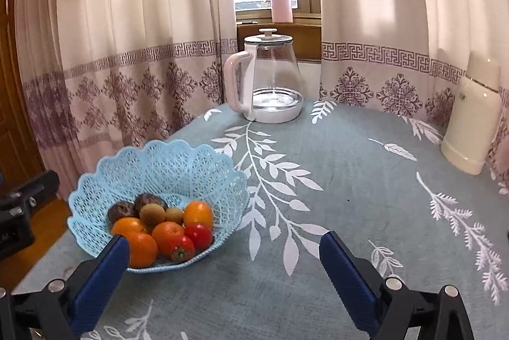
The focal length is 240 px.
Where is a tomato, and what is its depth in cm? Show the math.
Position in the image: (198, 232)
Endpoints: (191, 223), (209, 246)
Apparent size = √((209 - 191)² + (246 - 223)²) = 29 px
True size ≈ 3.0 cm
Depth = focal length × true size / apparent size = 240 × 3.0 / 29 = 24.8 cm
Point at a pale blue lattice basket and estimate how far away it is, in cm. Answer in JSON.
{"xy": [174, 171], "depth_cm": 35.2}
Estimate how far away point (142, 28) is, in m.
0.700
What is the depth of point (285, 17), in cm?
60.8
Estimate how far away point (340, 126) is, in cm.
47.4
